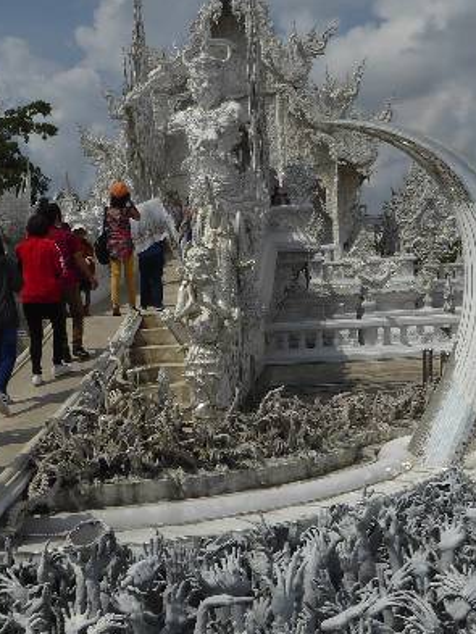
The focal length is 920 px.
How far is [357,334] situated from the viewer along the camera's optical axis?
14.5m

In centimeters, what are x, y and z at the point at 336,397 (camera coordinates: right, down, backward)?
(118, 98, -1119)

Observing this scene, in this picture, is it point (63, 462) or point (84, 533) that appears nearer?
point (84, 533)

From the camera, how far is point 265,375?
13549 mm

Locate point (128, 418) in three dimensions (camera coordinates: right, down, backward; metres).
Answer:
(-0.95, 0.88, -7.91)

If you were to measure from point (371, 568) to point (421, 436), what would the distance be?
357 cm

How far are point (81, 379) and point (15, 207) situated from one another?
7496 millimetres

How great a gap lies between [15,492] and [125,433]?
5.06 ft

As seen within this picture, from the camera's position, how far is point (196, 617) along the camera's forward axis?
15.1 ft

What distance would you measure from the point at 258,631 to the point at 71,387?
15.8 ft

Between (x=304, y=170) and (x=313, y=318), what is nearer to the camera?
(x=313, y=318)

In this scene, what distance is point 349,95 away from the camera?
30.7 m

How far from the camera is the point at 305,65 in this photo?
30.0 meters

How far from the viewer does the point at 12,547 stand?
5821 mm

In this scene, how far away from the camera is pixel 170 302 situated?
13350 millimetres

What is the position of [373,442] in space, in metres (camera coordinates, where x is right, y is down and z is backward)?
(1.36, 1.28, -9.31)

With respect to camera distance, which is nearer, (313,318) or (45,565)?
(45,565)

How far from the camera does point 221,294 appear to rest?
9.89m

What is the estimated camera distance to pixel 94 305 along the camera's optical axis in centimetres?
1387

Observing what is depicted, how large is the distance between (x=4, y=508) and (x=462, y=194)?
538 centimetres

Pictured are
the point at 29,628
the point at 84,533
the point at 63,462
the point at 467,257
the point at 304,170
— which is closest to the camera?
the point at 29,628

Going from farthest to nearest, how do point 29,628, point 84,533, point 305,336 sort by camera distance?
point 305,336, point 84,533, point 29,628

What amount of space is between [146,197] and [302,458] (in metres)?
15.4
